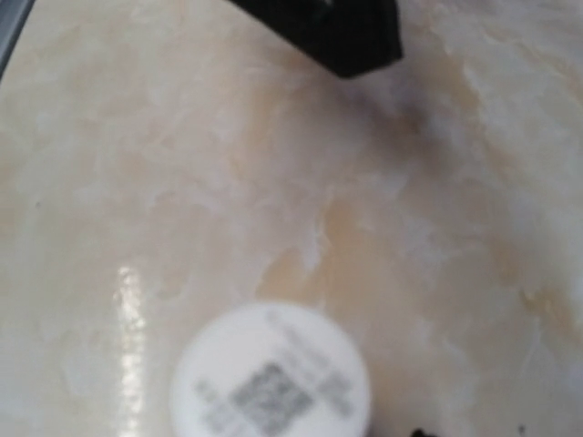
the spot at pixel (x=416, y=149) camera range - 146 millimetres
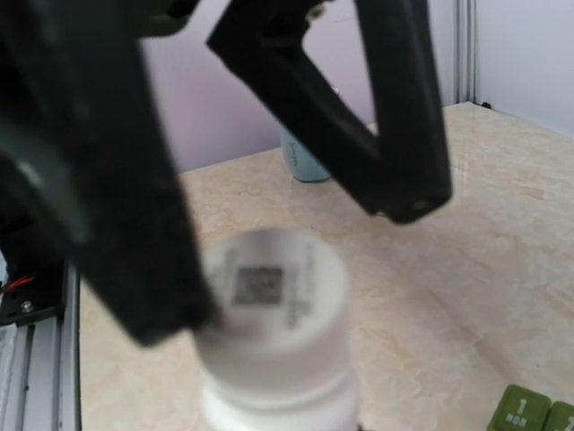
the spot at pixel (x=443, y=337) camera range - 331 millimetres
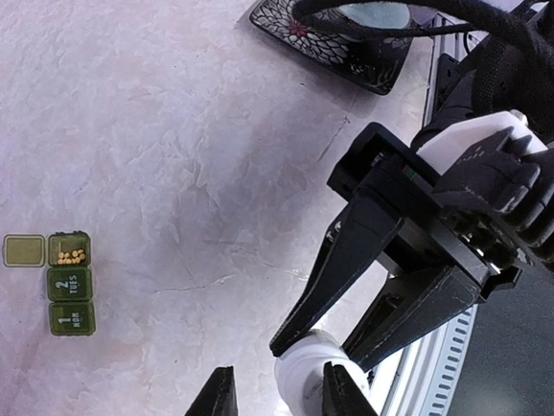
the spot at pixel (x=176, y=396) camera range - 256 millimetres
